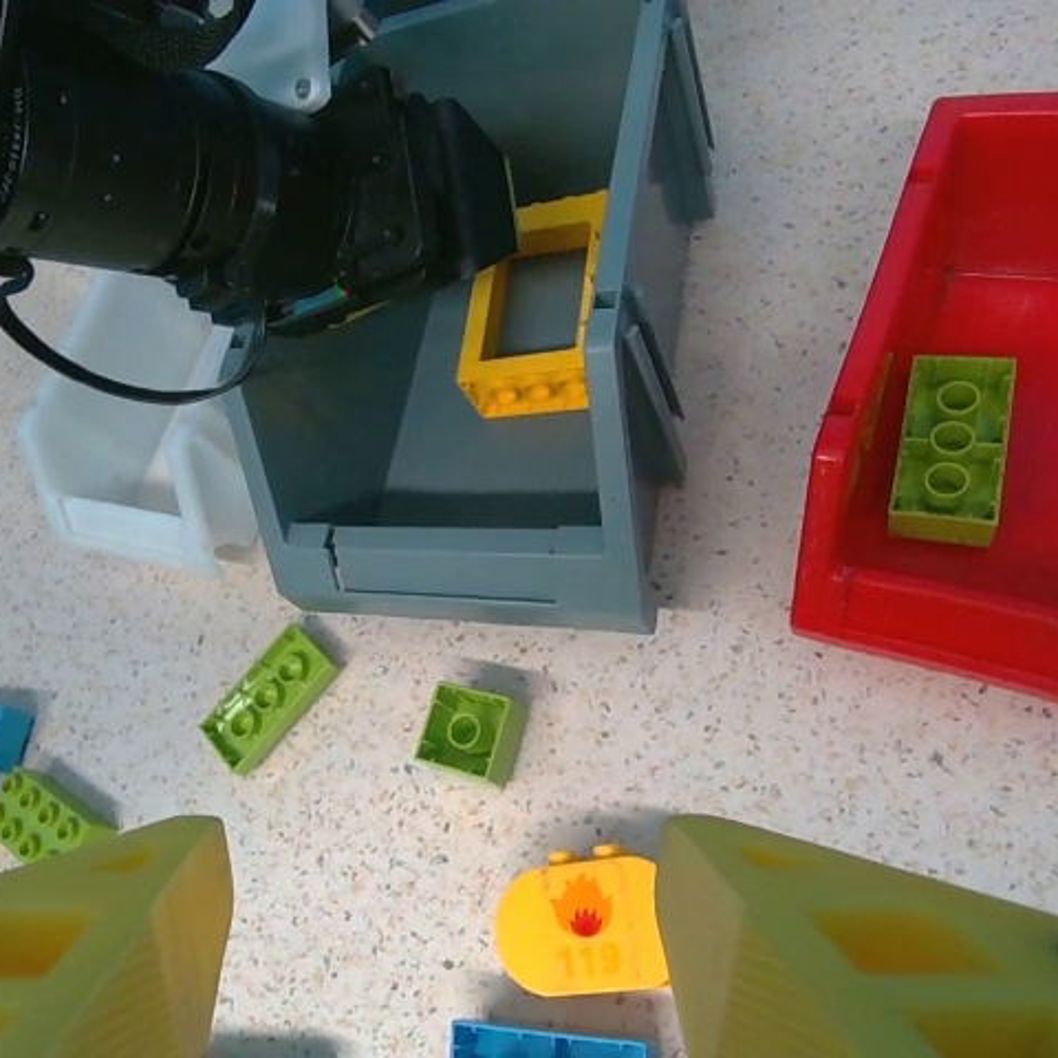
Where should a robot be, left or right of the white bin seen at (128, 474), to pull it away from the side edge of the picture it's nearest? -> right
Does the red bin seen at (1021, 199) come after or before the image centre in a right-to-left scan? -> before
